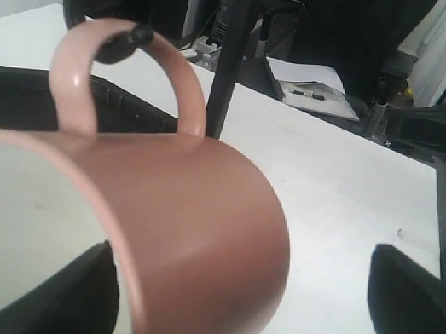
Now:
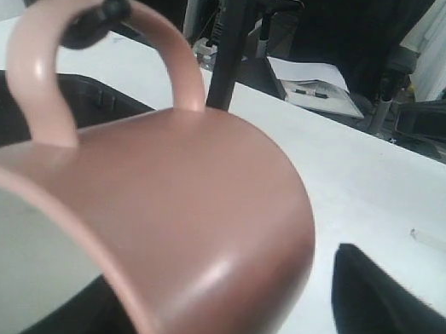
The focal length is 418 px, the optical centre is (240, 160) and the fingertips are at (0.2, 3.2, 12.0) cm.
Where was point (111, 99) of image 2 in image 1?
[118, 97]
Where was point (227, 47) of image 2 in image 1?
[228, 49]
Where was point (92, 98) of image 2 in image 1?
[101, 96]
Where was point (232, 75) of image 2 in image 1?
[232, 77]
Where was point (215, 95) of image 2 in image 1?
[215, 95]
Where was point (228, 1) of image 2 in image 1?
[231, 4]
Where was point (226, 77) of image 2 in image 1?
[226, 79]
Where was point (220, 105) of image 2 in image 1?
[219, 107]
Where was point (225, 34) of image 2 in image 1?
[227, 38]
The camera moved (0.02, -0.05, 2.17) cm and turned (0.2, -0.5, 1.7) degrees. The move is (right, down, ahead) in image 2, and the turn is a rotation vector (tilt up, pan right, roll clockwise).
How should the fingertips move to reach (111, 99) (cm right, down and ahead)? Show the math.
Same point in image 1: (118, 97)
Lens distortion: small
With the camera's turn undone = (118, 97) rotated by (-0.2, 0.5, -1.7) degrees = (120, 102)
Shift in x = 120 - 111 = 9 px, too small to triangulate
Depth by eye ≈ 27.3 cm
Right of the camera = (x - centre x) · depth / focal length = (111 - 240) · 27.3 / 418 = -8.4 cm
Down from the camera = (y - centre y) · depth / focal length = (99 - 160) · 27.3 / 418 = -4.0 cm
From the fingertips = (right, down, depth) - fingertips = (-8.4, -4.0, 27.3) - (0.2, 3.2, 12.0) = (-8.6, -7.2, 15.3) cm
Between the fingers? no
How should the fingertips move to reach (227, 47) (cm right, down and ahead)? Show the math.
Same point in image 1: (228, 49)
Lens distortion: small
With the camera's turn undone = (228, 49) rotated by (-0.2, 0.5, -1.7) degrees = (228, 51)
Shift in y = 51 - 47 = 4 px, too small to triangulate
Depth by eye ≈ 21.3 cm
Right of the camera = (x - centre x) · depth / focal length = (227 - 240) · 21.3 / 418 = -0.7 cm
Down from the camera = (y - centre y) · depth / focal length = (47 - 160) · 21.3 / 418 = -5.8 cm
From the fingertips = (right, down, depth) - fingertips = (-0.7, -5.8, 21.3) - (0.2, 3.2, 12.0) = (-0.9, -9.0, 9.3) cm
Between the fingers? no
